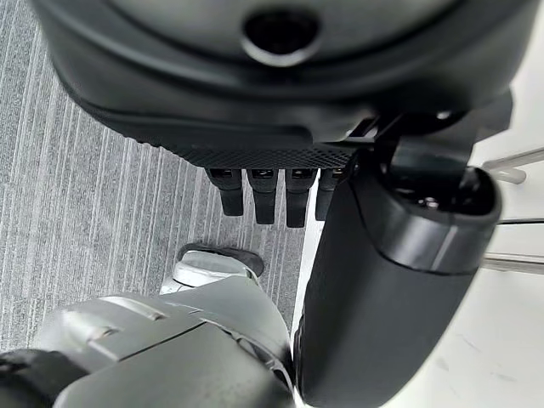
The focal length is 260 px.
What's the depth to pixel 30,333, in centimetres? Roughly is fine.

53

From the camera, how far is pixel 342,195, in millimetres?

68

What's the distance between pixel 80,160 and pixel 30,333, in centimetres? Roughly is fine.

38

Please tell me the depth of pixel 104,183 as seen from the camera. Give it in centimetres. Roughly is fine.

54

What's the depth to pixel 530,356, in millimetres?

156

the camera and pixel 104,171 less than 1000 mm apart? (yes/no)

Yes

